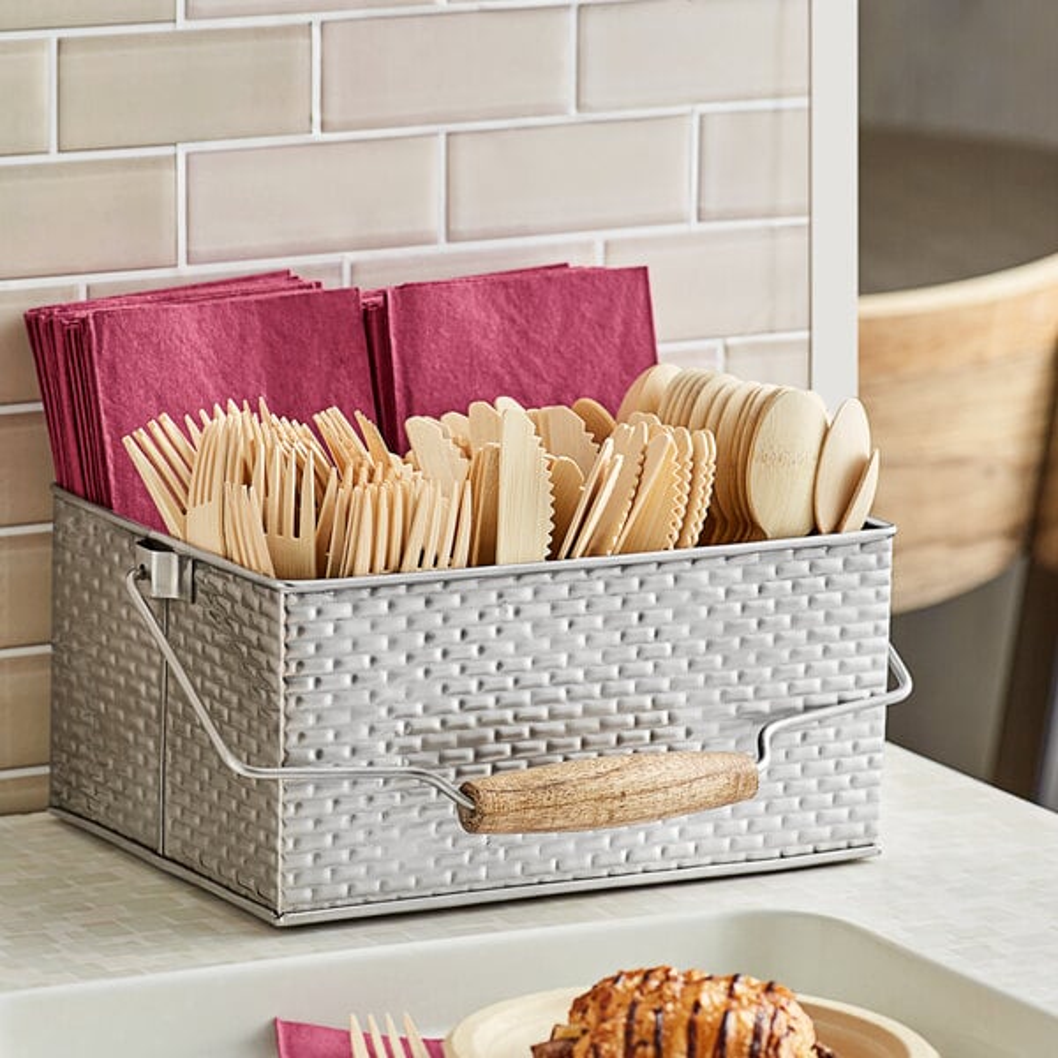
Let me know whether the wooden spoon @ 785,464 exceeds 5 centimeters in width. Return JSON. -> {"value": false}
